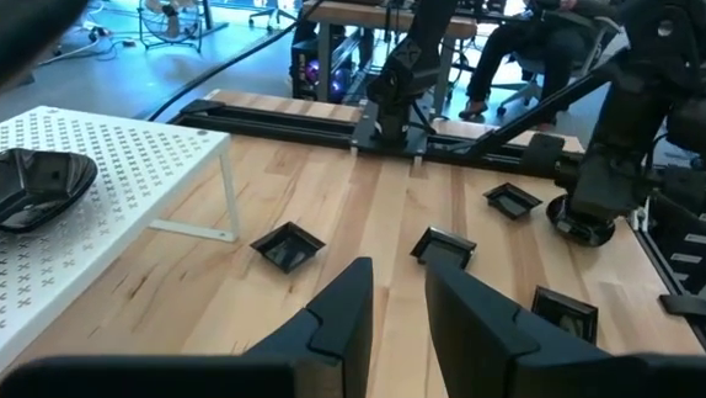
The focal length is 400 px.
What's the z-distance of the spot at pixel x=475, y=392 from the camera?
The depth is 71 millimeters.

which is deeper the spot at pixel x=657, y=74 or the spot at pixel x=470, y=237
That would be the spot at pixel x=470, y=237.

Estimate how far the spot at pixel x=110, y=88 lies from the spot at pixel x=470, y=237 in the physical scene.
About 3191 millimeters.

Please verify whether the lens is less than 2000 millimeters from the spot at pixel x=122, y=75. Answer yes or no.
No.

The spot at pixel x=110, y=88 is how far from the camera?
The depth is 2927 millimeters.

